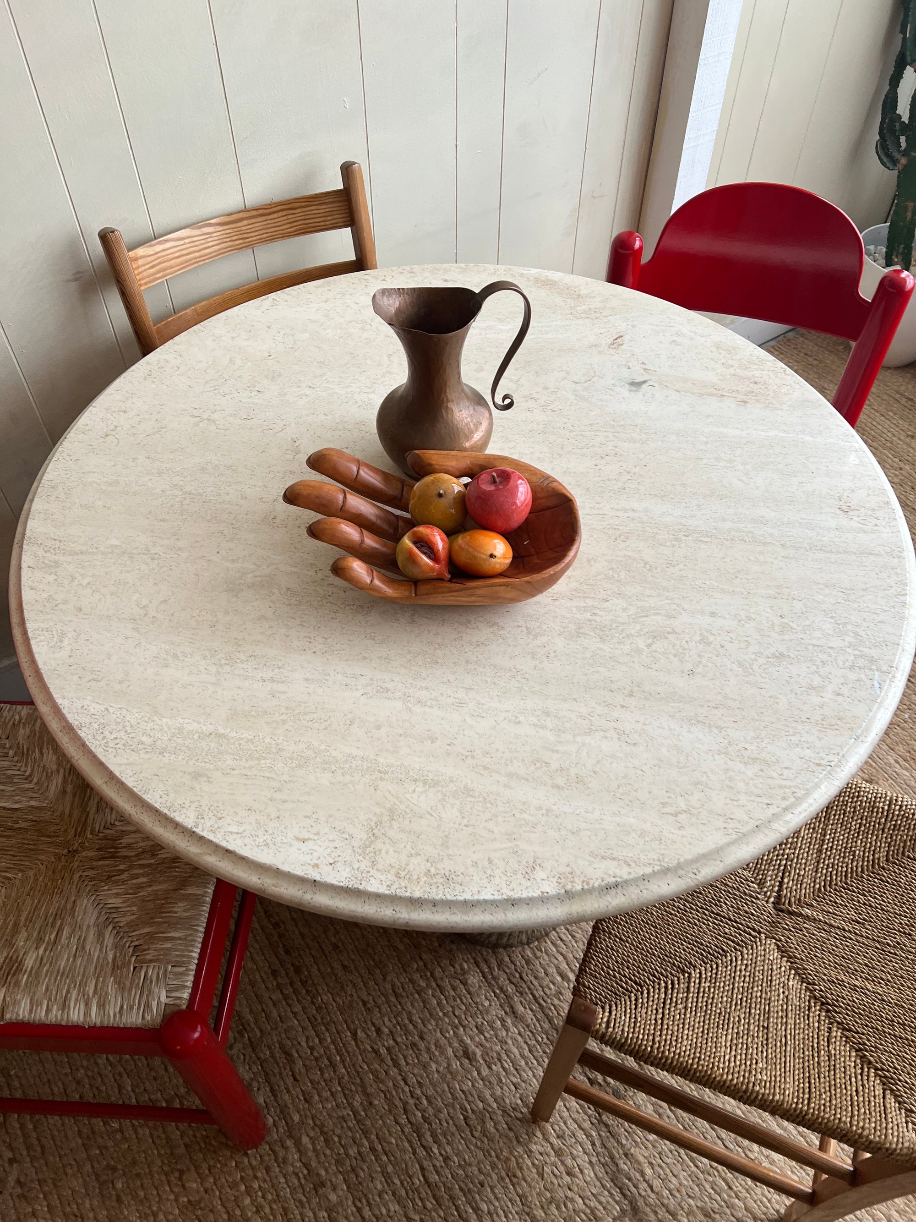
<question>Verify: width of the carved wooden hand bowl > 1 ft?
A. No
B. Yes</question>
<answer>A</answer>
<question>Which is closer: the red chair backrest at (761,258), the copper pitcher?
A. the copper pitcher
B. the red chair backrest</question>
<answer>A</answer>
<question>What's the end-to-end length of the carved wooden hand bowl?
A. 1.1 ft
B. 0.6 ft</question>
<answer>A</answer>
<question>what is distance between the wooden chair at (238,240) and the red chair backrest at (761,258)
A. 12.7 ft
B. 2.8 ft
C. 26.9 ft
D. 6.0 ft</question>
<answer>B</answer>
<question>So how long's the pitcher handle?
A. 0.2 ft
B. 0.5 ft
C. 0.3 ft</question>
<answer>B</answer>
